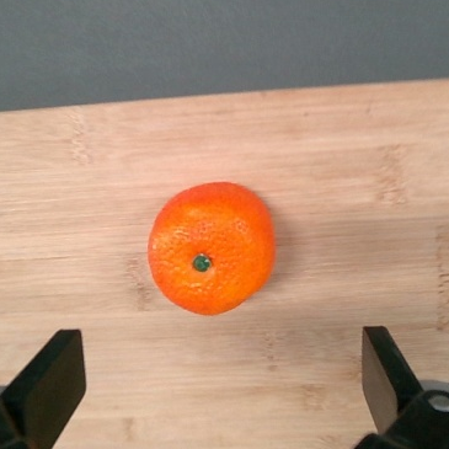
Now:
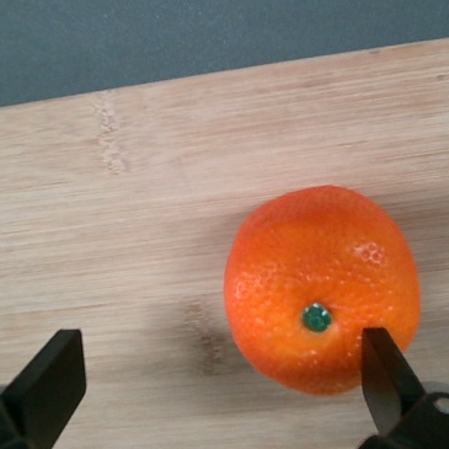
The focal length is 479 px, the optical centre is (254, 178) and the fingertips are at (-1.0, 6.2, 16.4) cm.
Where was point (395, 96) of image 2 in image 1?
[275, 124]
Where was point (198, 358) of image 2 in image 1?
[134, 298]
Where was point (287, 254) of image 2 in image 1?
[186, 222]
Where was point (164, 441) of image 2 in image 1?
[106, 357]
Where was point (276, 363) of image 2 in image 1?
[175, 290]
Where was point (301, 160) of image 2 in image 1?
[211, 163]
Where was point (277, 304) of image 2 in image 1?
[177, 253]
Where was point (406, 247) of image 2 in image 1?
[270, 225]
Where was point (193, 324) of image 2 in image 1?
[132, 273]
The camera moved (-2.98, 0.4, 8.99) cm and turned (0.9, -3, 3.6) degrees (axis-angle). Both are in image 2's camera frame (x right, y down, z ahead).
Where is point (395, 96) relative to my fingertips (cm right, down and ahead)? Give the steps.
Match in image 1: (275, 124)
Lens distortion: small
Without the rotation = (275, 124) rotated by (-0.9, 3, -3.6) degrees = (297, 129)
Parallax in x = 297 - 395 = -98 px
Pixels from centre = 297 - 254 = 43 px
Depth = (focal length * move right - pixels from centre * move ahead) / parallax = (479 * (-2.98) - 43 * 8.99) / (-98) = (-1427.42 - 386.57) / (-98) = -1813.99 / (-98) = 18.5 cm
Right of the camera = (x - centre x) * depth / focal length = (395 - 254) * 18.5 / 479 = 5.4 cm
Down from the camera = (y - centre y) * depth / focal length = (96 - 178) * 18.5 / 479 = -3.2 cm
Offset = (right, down, depth) - fingertips = (5.4, -3.2, 18.5) - (-1.0, 6.2, 16.4) = (6.4, -9.4, 2.1) cm
Would the fingertips close on that exact spot? no
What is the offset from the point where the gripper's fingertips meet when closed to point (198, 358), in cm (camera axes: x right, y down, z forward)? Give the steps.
Match in image 1: (134, 298)
Lens distortion: small
Without the rotation = (134, 298) rotated by (-0.9, 3, -3.6) degrees = (168, 311)
Parallax in y = 311 - 358 = -47 px
Pixels from centre = 311 - 178 = 133 px
Depth = (focal length * move down - pixels from centre * move ahead) / parallax = (479 * 0.4 - 133 * 8.99) / (-47) = (191.6 - 1195.67) / (-47) = -1004.07 / (-47) = 21.4 cm
Right of the camera = (x - centre x) * depth / focal length = (198 - 254) * 21.4 / 479 = -2.5 cm
Down from the camera = (y - centre y) * depth / focal length = (358 - 178) * 21.4 / 479 = 8.0 cm
Offset = (right, down, depth) - fingertips = (-2.5, 8.0, 21.4) - (-1.0, 6.2, 16.4) = (-1.5, 1.8, 5.0) cm
Would the fingertips close on that exact spot? no
